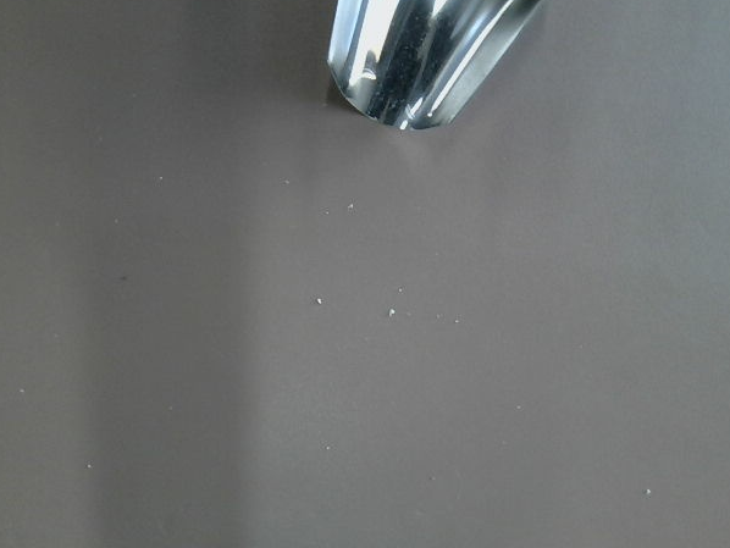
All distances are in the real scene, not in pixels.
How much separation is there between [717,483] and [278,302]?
0.924 ft

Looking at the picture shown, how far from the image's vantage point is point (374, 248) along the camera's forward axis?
0.31 meters

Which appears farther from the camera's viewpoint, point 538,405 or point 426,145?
point 538,405

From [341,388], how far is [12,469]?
19.7cm

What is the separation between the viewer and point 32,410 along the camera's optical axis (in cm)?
31.9

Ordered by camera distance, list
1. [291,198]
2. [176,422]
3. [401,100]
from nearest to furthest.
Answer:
1. [401,100]
2. [291,198]
3. [176,422]

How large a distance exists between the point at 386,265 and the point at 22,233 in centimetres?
19.6

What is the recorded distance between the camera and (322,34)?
0.941 feet

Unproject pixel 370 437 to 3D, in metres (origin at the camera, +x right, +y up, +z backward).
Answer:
(0.003, -0.095, -0.327)

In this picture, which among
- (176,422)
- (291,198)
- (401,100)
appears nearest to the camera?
(401,100)

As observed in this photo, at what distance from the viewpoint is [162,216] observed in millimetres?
301

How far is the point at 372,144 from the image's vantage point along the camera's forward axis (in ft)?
0.97

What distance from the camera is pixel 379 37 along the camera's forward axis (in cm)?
27.0

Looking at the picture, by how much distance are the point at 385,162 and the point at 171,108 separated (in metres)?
0.11

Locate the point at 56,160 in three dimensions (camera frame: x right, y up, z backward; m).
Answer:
(-0.162, 0.060, -0.294)

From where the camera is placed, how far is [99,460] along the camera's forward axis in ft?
1.07

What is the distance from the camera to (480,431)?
1.075 feet

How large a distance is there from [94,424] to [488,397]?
22.6cm

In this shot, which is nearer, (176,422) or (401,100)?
(401,100)

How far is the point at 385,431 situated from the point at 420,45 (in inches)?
8.21

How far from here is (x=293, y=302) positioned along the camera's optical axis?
311 mm

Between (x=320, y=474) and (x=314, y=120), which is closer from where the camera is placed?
(x=314, y=120)

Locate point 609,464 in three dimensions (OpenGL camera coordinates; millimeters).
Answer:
(144, -112, -334)
